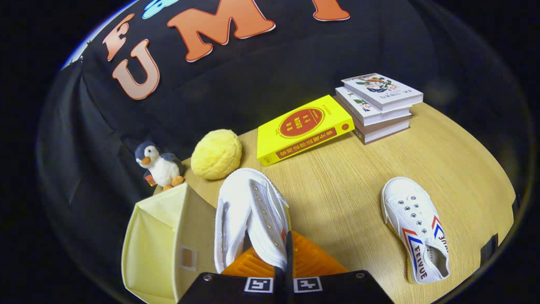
| the pale yellow fabric storage box at 152,244 depth estimate | 25.9 cm. |
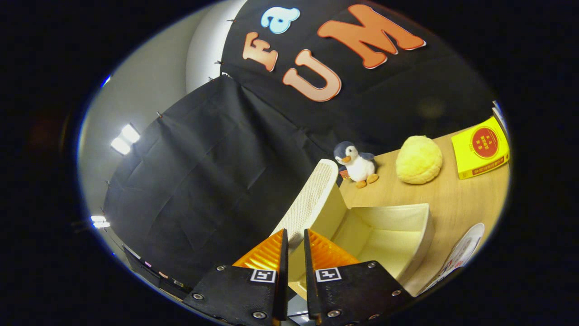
| the storage box at 407,236 depth estimate | 25.5 cm. |
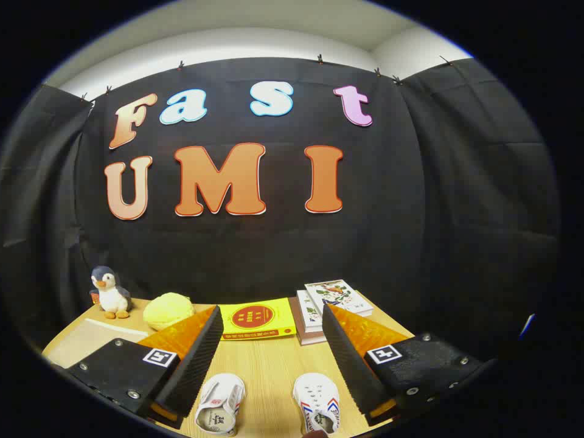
| the yellow book at 258,320 depth estimate | 49.0 cm. |
